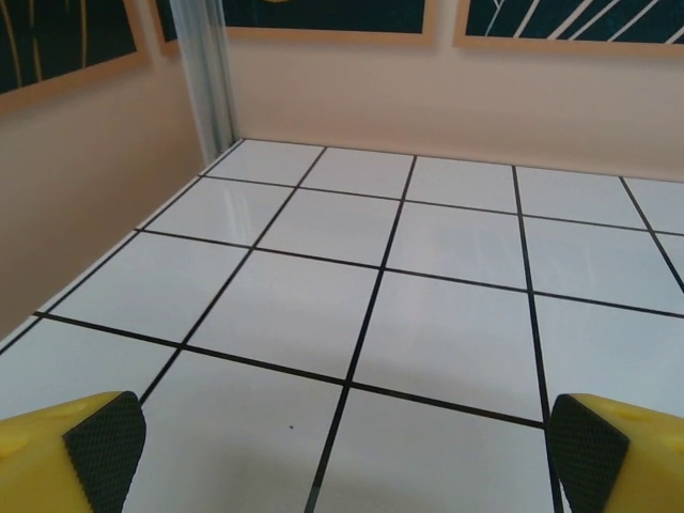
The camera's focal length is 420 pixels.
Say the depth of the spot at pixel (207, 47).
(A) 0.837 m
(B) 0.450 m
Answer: (B) 0.450 m
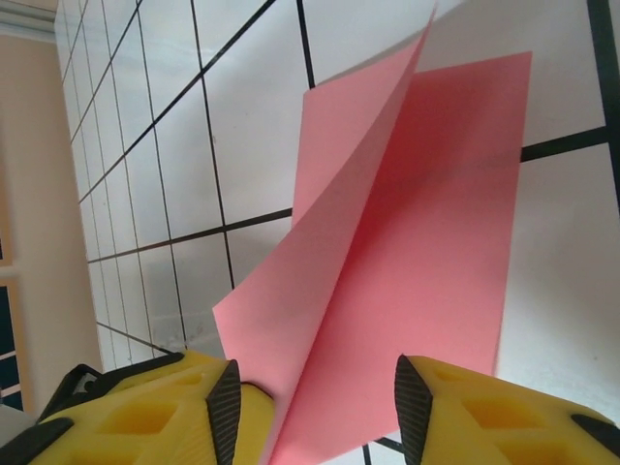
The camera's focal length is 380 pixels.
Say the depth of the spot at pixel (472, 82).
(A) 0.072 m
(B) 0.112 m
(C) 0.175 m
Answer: (B) 0.112 m
